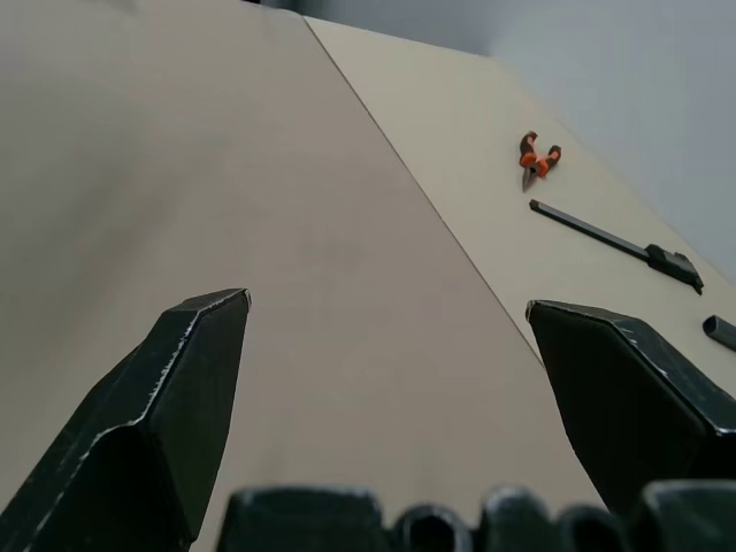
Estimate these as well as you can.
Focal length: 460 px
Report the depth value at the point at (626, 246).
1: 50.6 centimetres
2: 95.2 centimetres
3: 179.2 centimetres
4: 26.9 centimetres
1: 50.6 centimetres
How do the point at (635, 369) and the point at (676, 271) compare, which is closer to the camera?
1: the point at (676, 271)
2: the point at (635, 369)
2: the point at (635, 369)
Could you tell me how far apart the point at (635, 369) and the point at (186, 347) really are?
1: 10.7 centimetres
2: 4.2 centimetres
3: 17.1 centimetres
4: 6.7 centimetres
4: 6.7 centimetres
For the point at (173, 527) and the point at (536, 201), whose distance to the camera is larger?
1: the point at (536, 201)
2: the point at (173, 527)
1: the point at (536, 201)
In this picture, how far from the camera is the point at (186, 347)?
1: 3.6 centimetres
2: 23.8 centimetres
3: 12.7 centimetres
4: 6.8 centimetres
4: 6.8 centimetres
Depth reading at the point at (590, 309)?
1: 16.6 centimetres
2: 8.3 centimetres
2: 8.3 centimetres
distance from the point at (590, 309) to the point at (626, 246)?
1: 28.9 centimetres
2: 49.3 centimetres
2: 49.3 centimetres
